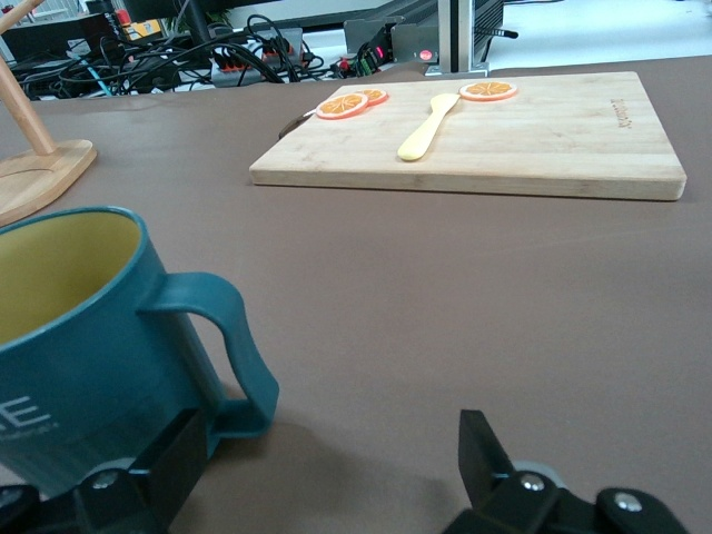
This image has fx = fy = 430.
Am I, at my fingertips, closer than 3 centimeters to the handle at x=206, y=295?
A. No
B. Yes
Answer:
A
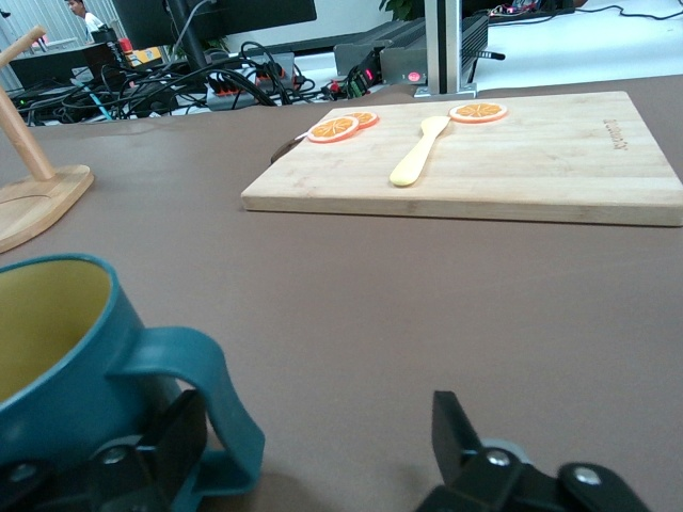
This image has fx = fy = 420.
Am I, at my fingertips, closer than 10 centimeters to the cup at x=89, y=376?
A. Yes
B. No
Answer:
A
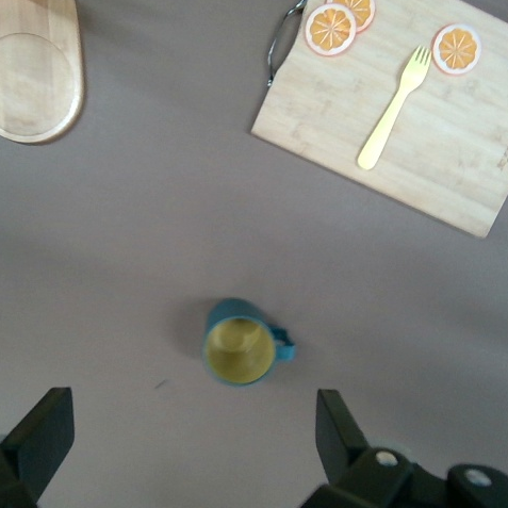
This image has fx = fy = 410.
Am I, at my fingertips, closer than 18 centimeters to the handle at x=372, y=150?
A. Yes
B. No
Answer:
B
